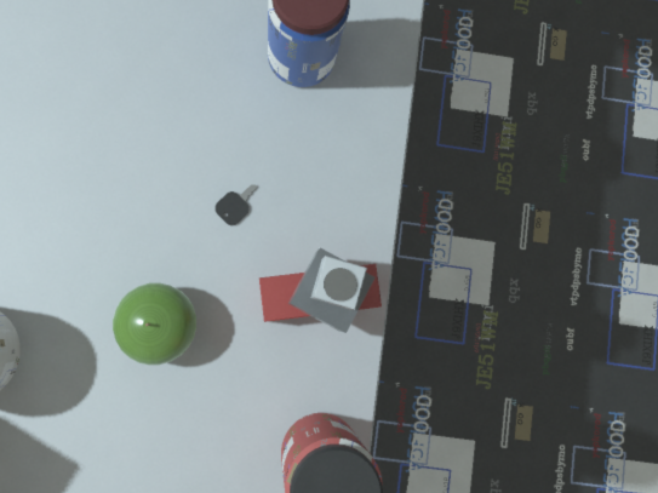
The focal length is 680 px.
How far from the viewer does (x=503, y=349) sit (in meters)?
1.300

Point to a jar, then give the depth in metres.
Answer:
[307, 19], 0.523 metres

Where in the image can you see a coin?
(339,284)

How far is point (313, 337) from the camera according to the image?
640 mm

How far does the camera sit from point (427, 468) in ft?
4.152

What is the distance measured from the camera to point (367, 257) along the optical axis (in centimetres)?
65.2

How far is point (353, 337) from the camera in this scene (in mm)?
644

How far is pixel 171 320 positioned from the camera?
1.864 feet

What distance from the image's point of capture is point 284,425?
63.0cm

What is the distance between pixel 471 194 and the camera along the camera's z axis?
1322mm

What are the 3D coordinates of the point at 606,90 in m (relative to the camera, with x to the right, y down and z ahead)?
(0.559, -0.315, 1.368)

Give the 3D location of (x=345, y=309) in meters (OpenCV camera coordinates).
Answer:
(0.014, 0.051, 0.551)
